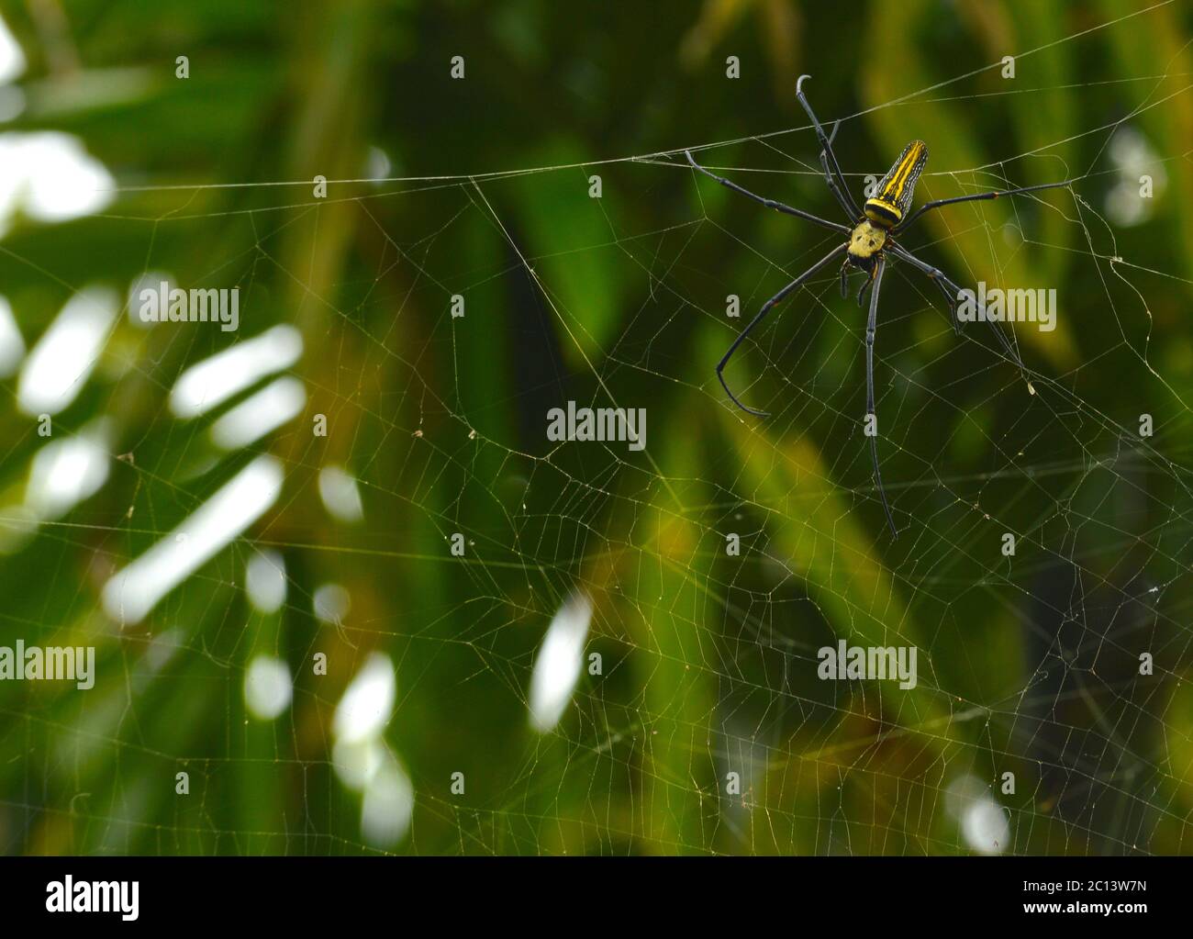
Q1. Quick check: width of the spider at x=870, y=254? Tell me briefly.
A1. I'd say 10.5cm.

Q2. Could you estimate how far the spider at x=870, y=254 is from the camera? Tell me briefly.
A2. 38.6cm.

